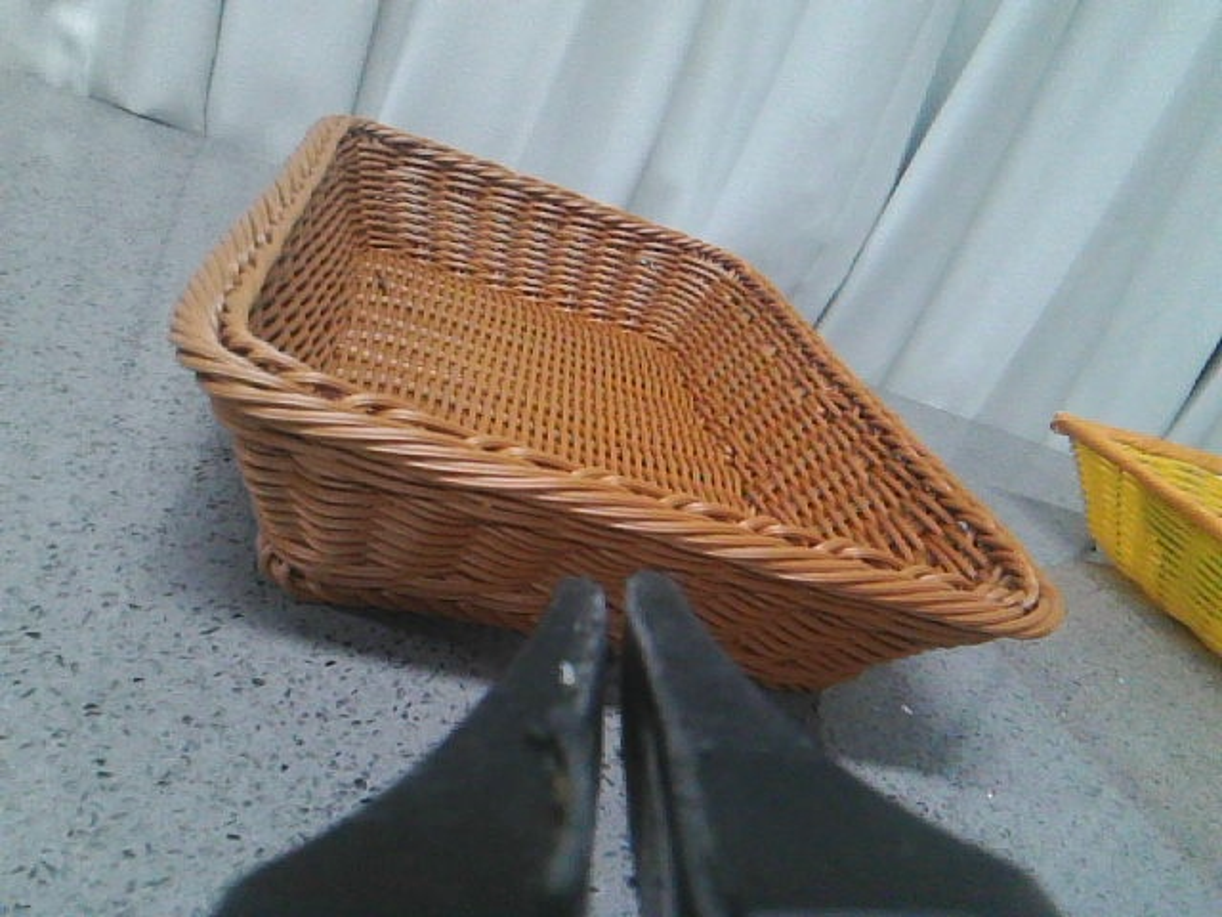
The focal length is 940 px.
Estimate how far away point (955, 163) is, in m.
0.64
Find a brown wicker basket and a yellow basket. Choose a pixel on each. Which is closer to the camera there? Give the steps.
Brown wicker basket: pixel (489, 386), depth: about 37.6 cm
Yellow basket: pixel (1152, 488), depth: about 48.1 cm
Compare the depths: 37.6 < 48.1
Answer: brown wicker basket
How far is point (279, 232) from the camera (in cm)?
27.0
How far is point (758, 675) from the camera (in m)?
0.27
